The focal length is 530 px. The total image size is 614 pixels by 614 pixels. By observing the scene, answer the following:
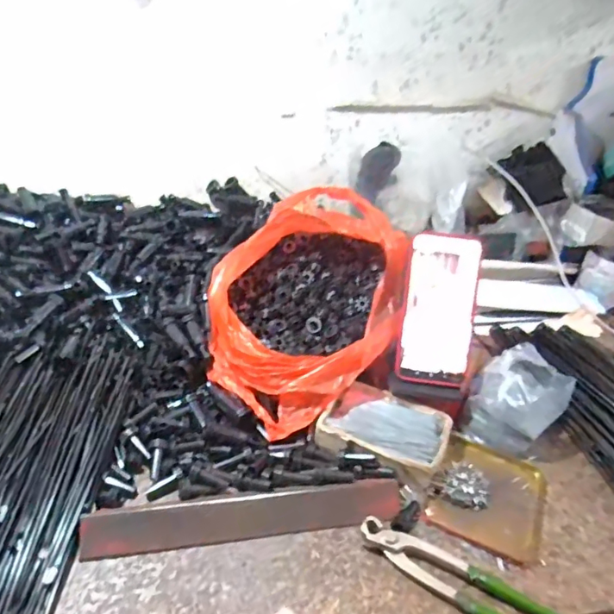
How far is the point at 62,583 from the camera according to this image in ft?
1.427

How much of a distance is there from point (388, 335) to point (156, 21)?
53.7cm

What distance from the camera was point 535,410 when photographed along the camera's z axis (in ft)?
1.825

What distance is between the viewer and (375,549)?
1.567ft

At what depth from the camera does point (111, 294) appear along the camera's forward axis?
72.7cm

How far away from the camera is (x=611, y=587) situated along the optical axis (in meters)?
0.461

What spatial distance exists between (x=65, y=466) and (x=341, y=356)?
11.41 inches

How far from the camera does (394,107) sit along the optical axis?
840 millimetres

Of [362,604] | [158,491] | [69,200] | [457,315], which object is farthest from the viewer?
[69,200]

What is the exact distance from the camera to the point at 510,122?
88.6cm

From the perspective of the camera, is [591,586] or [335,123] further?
[335,123]

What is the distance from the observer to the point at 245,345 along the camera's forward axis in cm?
57.2

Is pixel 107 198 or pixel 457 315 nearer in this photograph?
pixel 457 315

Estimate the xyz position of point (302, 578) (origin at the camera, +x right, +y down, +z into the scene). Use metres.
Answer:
(-0.004, 0.232, 0.457)

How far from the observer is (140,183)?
856mm

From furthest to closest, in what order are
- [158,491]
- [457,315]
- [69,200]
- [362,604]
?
[69,200]
[457,315]
[158,491]
[362,604]

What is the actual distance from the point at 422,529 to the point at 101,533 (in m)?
0.290

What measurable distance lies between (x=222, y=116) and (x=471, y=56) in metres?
0.397

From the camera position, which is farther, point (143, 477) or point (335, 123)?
point (335, 123)

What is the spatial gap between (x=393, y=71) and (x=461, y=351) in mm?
475

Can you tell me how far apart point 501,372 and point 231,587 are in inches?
13.76

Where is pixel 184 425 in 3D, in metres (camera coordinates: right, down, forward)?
(-0.128, 0.124, 0.559)

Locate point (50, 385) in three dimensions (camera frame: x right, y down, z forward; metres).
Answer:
(-0.283, 0.087, 0.588)
